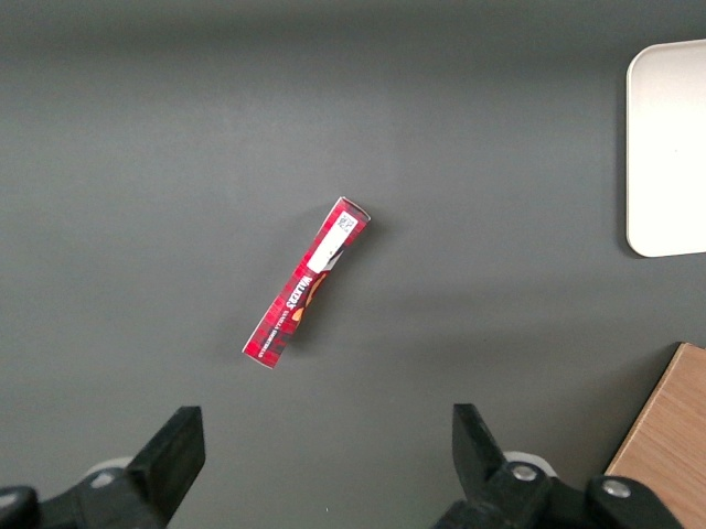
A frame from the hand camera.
> Depth reading at the spot at pixel (184, 211)? [cm]
~55.4 cm.
> How far does the spot at pixel (664, 213) lie from the point of view of this shot? [cm]
~55.8 cm.
> How far does the camera sit from the spot at pixel (224, 354)? [cm]
~58.6 cm.
> Estimate the distance from the camera to the spot at pixel (221, 438). [cm]
~60.9 cm.
